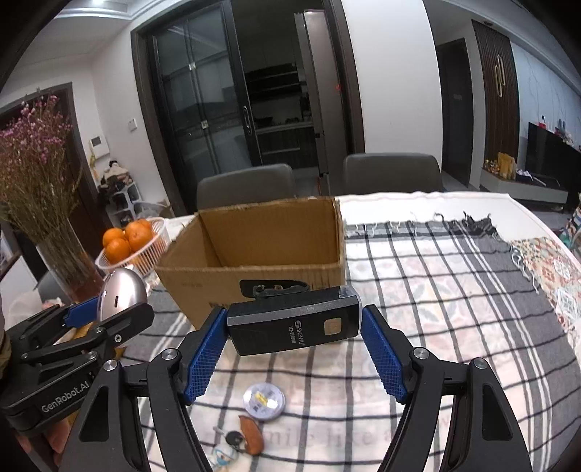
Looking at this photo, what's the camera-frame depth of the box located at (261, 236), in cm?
Somewhere near 36.6 centimetres.
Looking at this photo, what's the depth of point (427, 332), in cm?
Somewhere near 26.7 centimetres.
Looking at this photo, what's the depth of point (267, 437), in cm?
Somewhere near 19.2 centimetres.
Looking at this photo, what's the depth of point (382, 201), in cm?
Somewhere near 61.2 centimetres.
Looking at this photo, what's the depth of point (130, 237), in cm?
Somewhere near 45.7 centimetres.
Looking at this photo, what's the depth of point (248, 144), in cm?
Somewhere near 144.4 centimetres.
